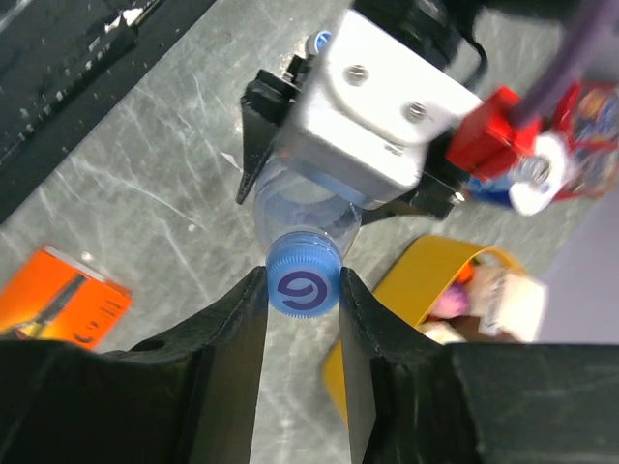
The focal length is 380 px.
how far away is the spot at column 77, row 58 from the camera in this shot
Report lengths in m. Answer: About 0.340 metres.
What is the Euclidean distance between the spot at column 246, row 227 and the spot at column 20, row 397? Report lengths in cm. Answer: About 42.5 centimetres.
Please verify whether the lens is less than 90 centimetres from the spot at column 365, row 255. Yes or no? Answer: Yes.
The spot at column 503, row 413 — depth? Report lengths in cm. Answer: About 3.0 centimetres.
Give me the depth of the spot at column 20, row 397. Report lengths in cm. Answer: About 3.1 centimetres.
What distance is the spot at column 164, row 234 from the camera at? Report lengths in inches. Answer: About 16.3 inches.
